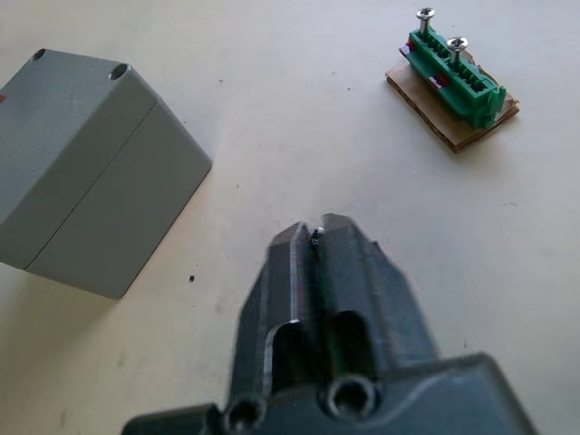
**Say which is nearer to the lens: the point at (147, 198) or the point at (56, 208).**
The point at (56, 208).

**Give an estimate of the distance between the point at (145, 394) and the box at (91, 182).**
Approx. 0.072 m.

**Camera-to-point at (498, 238) range?**
Approx. 0.107 m.

**How far do you reckon the point at (121, 132) is from the point at (498, 238)?**
Approx. 0.123 m.

